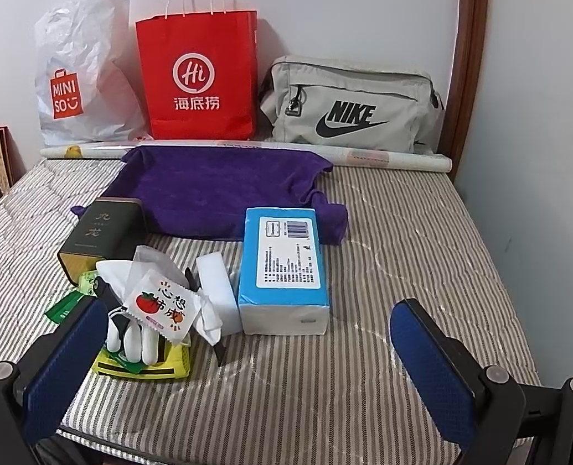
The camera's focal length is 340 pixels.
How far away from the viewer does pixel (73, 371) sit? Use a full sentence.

The estimated depth of pixel (73, 371) from the camera is 78 mm.

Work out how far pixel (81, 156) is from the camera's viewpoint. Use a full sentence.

Along the camera's viewing axis, pixel (81, 156) is 622 mm out.

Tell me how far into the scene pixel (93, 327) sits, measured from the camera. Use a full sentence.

Looking through the camera, pixel (93, 327) is about 93 mm away.

